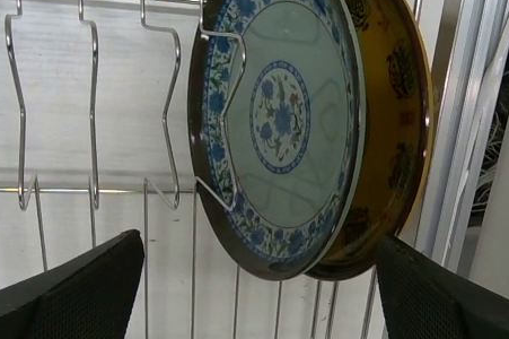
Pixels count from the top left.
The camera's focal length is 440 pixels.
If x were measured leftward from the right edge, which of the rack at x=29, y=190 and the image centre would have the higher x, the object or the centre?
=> the object
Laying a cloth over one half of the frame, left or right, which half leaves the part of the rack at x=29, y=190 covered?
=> left
